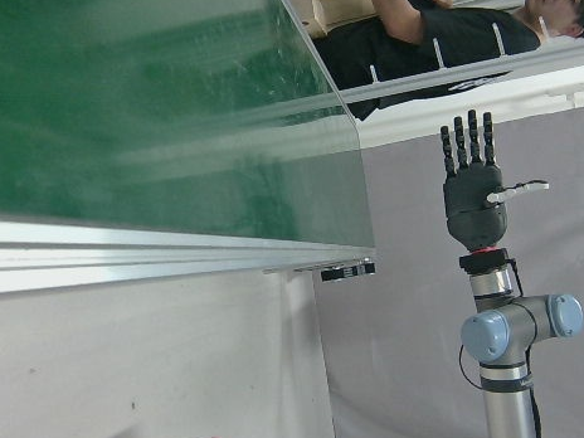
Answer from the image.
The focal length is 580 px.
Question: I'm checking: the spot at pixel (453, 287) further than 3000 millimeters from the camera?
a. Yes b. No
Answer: b

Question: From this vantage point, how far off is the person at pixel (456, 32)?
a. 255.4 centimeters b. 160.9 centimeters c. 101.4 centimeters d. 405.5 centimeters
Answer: b

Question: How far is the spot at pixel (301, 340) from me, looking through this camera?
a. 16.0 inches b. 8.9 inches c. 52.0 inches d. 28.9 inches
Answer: c

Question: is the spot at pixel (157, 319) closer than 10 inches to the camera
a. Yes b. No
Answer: b

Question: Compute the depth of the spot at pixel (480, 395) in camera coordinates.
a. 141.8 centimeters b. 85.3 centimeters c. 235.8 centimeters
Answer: a

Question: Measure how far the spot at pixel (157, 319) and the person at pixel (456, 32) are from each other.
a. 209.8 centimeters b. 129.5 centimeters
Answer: b

